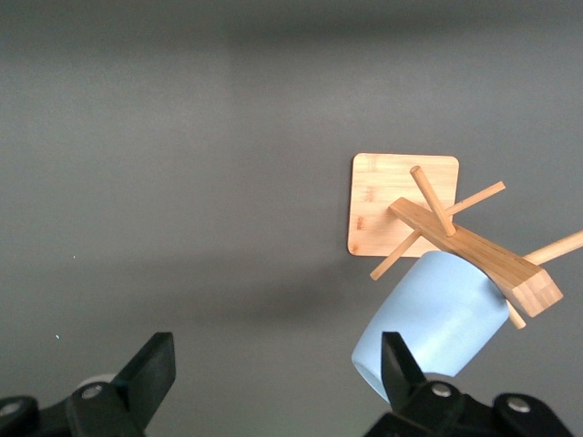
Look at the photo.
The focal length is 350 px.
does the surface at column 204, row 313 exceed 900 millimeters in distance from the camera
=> No
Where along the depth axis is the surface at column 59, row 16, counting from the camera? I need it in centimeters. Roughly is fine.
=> 51 centimeters
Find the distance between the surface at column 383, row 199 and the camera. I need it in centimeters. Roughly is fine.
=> 55 centimeters
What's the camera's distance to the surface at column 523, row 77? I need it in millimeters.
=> 519 millimeters
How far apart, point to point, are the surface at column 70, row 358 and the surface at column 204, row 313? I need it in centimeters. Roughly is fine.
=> 26 centimeters
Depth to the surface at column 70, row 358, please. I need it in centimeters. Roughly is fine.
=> 62 centimeters
